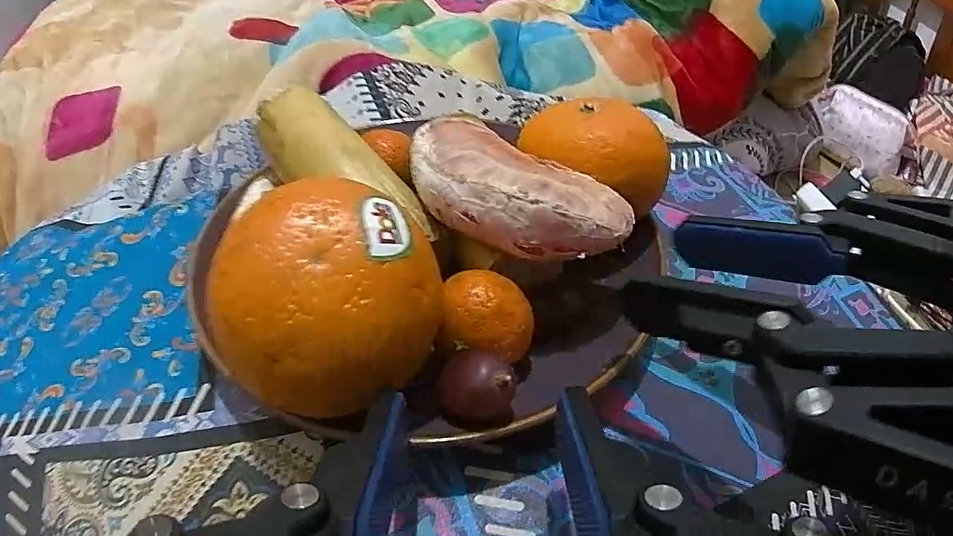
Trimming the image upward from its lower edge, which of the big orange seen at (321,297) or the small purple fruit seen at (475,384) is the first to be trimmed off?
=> The small purple fruit
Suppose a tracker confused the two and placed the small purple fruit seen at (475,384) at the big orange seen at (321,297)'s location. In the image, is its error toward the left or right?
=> Left
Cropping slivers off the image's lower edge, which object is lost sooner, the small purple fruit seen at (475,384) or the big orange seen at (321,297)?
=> The small purple fruit
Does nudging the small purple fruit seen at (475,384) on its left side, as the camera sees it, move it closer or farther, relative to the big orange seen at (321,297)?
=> Farther
